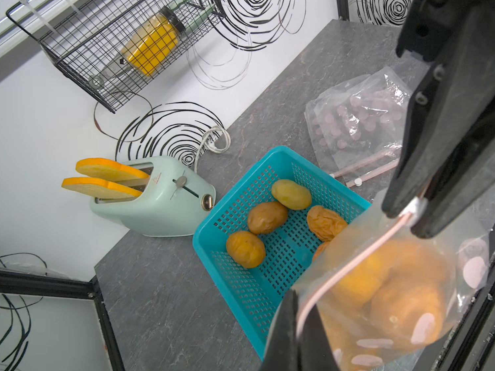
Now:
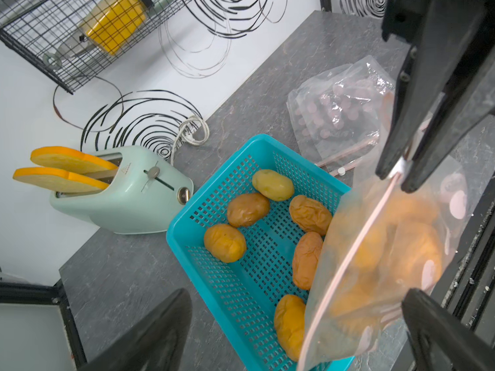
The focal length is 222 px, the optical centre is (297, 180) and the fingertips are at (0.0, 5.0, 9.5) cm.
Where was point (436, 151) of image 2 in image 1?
[461, 194]
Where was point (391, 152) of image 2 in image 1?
[405, 189]
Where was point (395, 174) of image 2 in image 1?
[406, 213]
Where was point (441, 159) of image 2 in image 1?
[466, 205]
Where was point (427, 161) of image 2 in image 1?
[449, 205]
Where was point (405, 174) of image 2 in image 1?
[417, 214]
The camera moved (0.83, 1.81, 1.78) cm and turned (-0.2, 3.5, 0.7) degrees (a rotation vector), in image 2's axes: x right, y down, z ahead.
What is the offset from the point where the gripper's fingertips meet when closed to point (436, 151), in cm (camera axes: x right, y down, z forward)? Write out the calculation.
Match in image 1: (461, 194)
Lens distortion: small, but non-square pixels can throw off triangulation
Estimated depth: about 10.5 cm
Right of the camera = (x - centre x) * depth / focal length = (436 - 297) * 10.5 / 222 = 6.6 cm
Down from the camera = (y - centre y) * depth / focal length = (151 - 180) * 10.5 / 222 = -1.4 cm
From the fingertips = (right, down, depth) - fingertips = (6.6, -1.4, 10.5) - (0.0, 5.0, 9.5) = (6.6, -6.4, 1.0) cm
Between the fingers? no
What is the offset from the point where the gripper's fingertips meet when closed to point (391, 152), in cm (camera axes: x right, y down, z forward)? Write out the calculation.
Match in image 1: (405, 189)
Lens distortion: small, but non-square pixels can throw off triangulation
Estimated depth: about 11.3 cm
Right of the camera = (x - centre x) * depth / focal length = (391 - 297) * 11.3 / 222 = 4.8 cm
Down from the camera = (y - centre y) * depth / focal length = (152 - 180) * 11.3 / 222 = -1.4 cm
From the fingertips = (right, down, depth) - fingertips = (4.8, -1.4, 11.3) - (0.0, 5.0, 9.5) = (4.8, -6.4, 1.8) cm
Between the fingers? no
